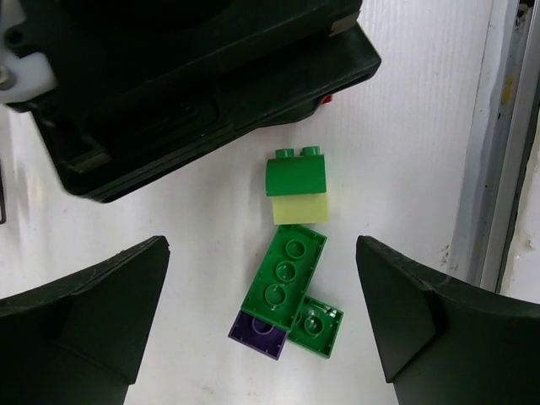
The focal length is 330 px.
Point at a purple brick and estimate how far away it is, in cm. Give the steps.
Position in the image: (250, 331)
Endpoints: (234, 323), (282, 347)
Size in pixels = √((282 − 234)² + (347 − 323)²) = 54 px
Actual size ≈ 3.1 cm
Depth = focal length × actual size / size in pixels = 330 × 3.1 / 54 = 18.9 cm
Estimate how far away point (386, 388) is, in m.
0.234
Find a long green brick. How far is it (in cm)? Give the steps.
Position in the image: (274, 299)
Endpoints: (262, 263), (308, 285)
Size in pixels = √((308 − 262)² + (285 − 263)²) = 51 px
Actual size ≈ 3.1 cm
Depth = focal length × actual size / size in pixels = 330 × 3.1 / 51 = 20.1 cm
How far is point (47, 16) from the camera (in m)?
0.075
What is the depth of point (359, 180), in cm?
21.0
